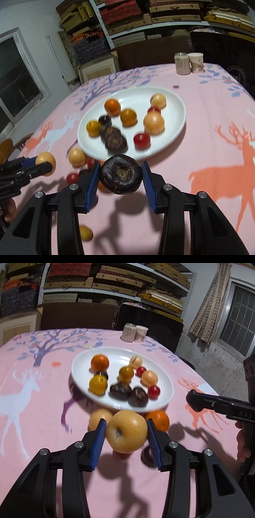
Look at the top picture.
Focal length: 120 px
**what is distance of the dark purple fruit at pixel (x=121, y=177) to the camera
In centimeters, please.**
10.5

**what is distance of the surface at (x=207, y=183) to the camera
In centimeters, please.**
13.8

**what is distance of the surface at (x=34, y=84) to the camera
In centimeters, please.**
112.1

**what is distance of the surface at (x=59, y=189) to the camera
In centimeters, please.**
20.3

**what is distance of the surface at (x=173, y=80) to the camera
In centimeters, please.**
41.8

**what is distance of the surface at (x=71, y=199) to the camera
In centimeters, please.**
6.0

